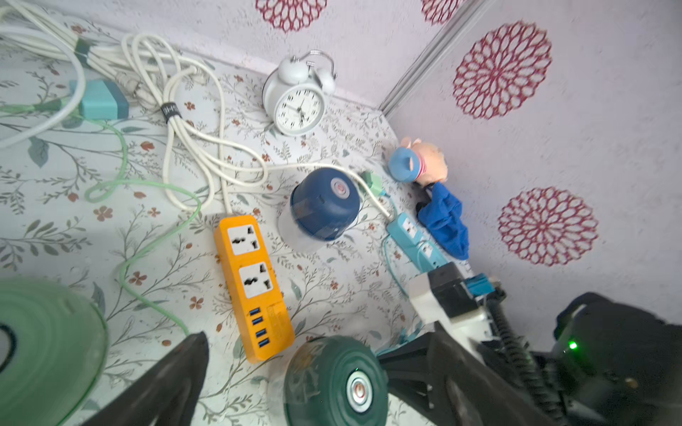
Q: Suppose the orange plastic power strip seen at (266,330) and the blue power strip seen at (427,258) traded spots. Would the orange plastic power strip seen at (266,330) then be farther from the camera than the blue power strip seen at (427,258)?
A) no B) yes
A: B
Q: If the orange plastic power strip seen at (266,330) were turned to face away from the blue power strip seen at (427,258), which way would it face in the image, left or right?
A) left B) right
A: A
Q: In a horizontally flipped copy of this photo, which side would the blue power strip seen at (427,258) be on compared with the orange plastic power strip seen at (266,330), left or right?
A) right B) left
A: B
